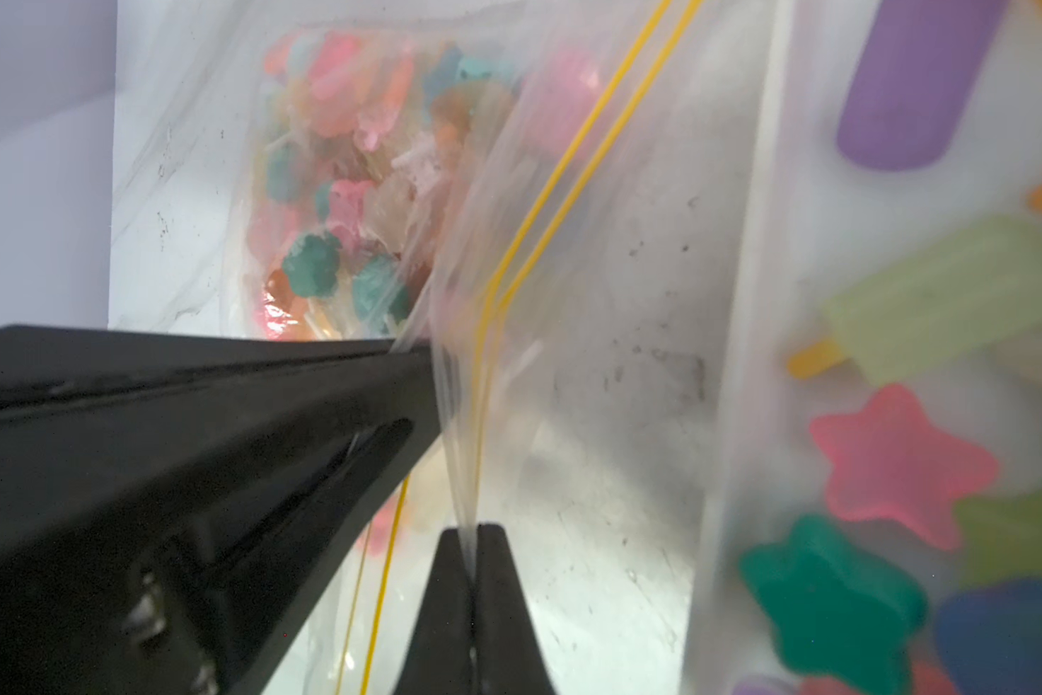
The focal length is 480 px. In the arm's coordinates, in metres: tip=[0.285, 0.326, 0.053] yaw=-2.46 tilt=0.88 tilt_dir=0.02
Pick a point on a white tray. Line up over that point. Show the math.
White tray: at (837, 219)
Where the gripper would land: (569, 498)
Offset right in the image ≈ 0.056 m
Offset up in the image ≈ 0.061 m
Image right, in the arm's axes = (cos(yaw), sin(yaw)) = (cos(-2.46), sin(-2.46)) = (-0.777, -0.630)
Image up, in the arm's axes = (-sin(yaw), cos(yaw)) = (0.630, -0.777)
Move = offset right × image right + offset up × image up = 0.056 × (-0.777, -0.630) + 0.061 × (0.630, -0.777) = (-0.005, -0.083) m
Target = tip + move = (0.285, 0.326) + (-0.005, -0.083) = (0.280, 0.243) m
Distance to move = √((-0.005)² + (-0.083)²) = 0.083 m
Lined up to begin with (within 0.02 m)? 0.083 ≥ 0.02, so no
